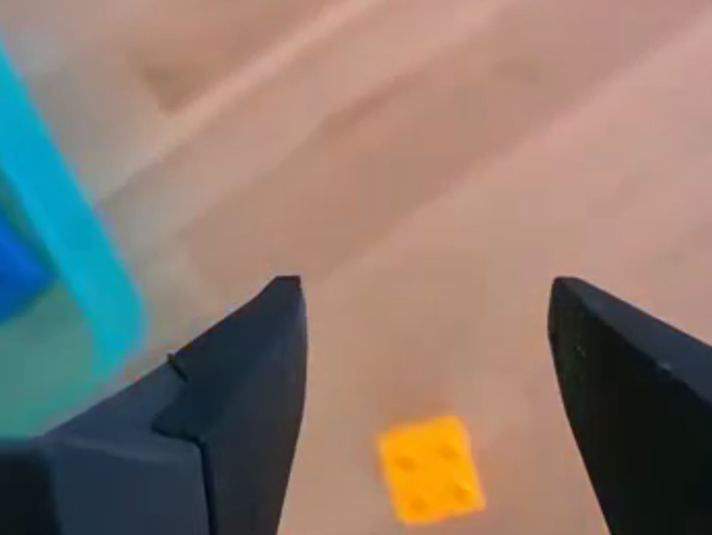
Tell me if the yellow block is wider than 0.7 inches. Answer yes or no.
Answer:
Yes
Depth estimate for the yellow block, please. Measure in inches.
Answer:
10.1 inches
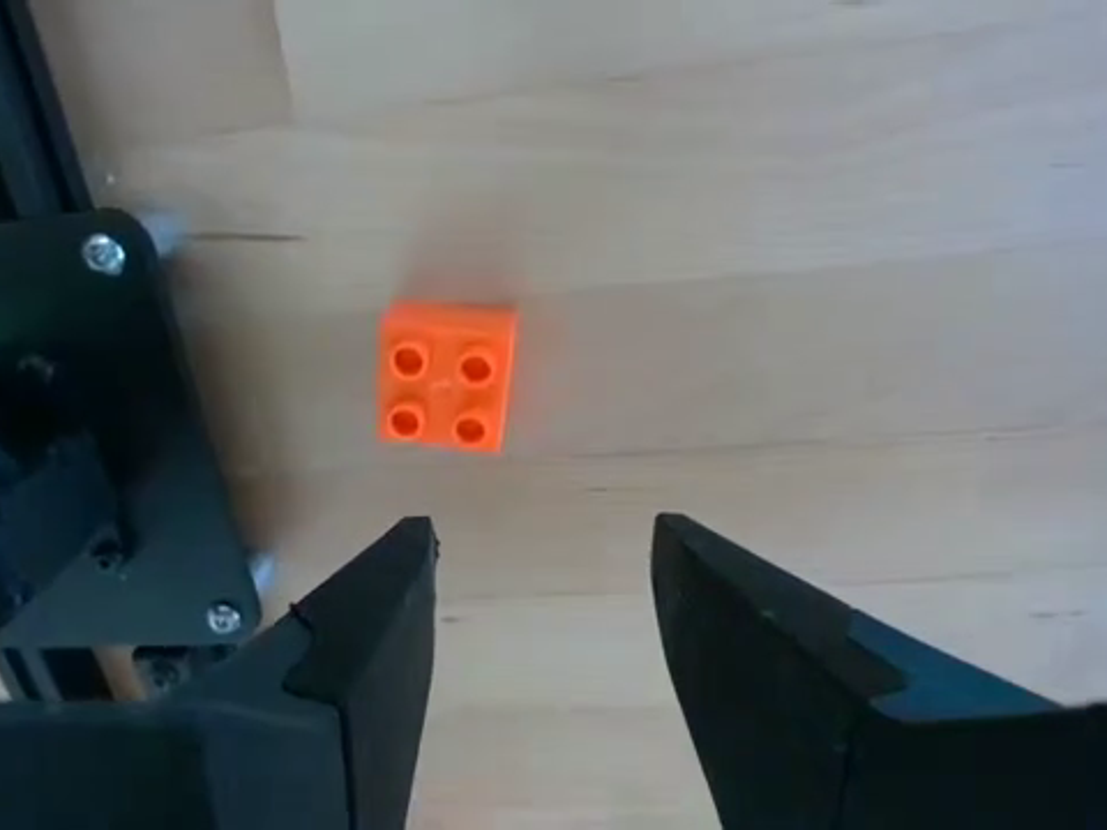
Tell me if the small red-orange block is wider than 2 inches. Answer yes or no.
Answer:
No
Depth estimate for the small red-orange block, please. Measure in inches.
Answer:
7.3 inches
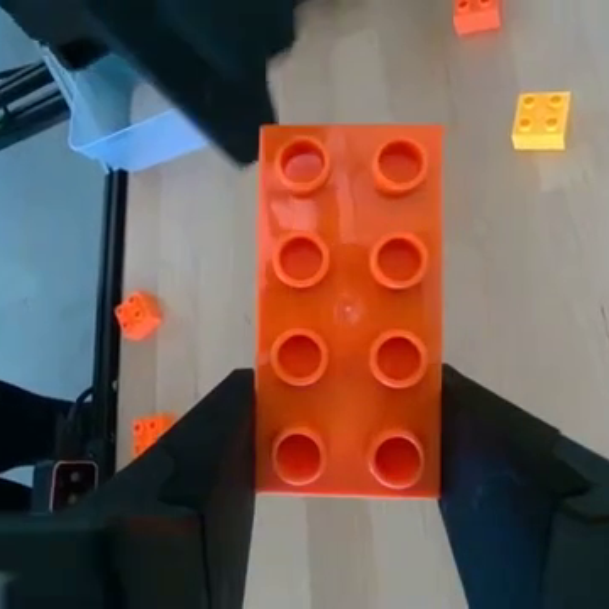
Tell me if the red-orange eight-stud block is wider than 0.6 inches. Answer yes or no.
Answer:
Yes
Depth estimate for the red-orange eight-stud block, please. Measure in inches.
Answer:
3.7 inches
